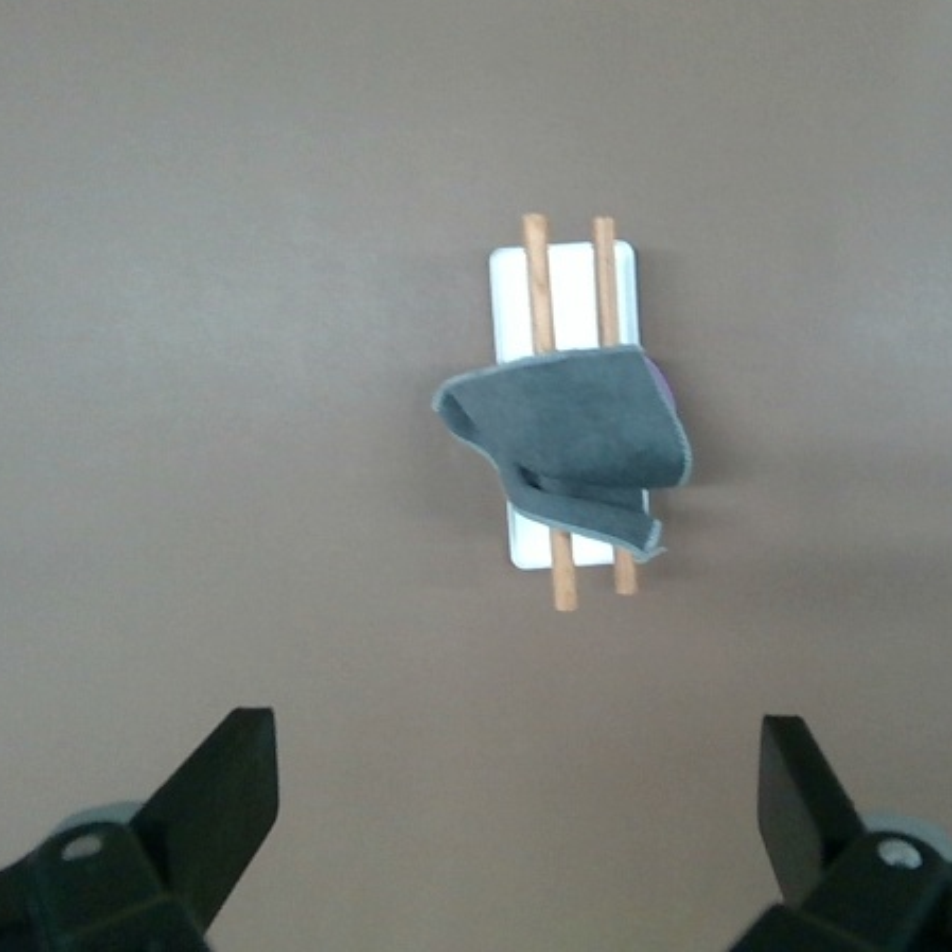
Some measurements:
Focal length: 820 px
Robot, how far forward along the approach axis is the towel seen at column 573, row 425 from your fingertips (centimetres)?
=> 33.9 centimetres
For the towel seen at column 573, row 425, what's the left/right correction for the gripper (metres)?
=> 0.010 metres right
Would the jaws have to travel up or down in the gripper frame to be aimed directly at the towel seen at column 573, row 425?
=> up
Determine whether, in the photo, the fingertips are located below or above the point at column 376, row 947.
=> above
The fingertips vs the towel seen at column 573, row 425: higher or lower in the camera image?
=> lower
